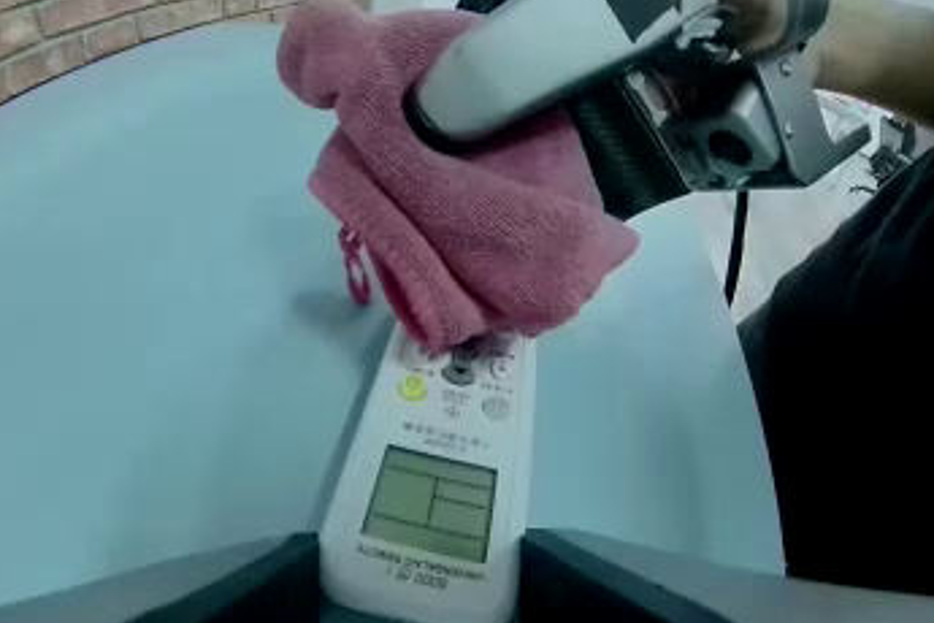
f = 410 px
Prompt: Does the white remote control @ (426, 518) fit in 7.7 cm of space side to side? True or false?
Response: True

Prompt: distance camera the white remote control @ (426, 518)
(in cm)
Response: The camera is 9.5 cm from the white remote control @ (426, 518).

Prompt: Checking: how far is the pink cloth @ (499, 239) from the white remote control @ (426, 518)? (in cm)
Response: Close to 7.1 cm.

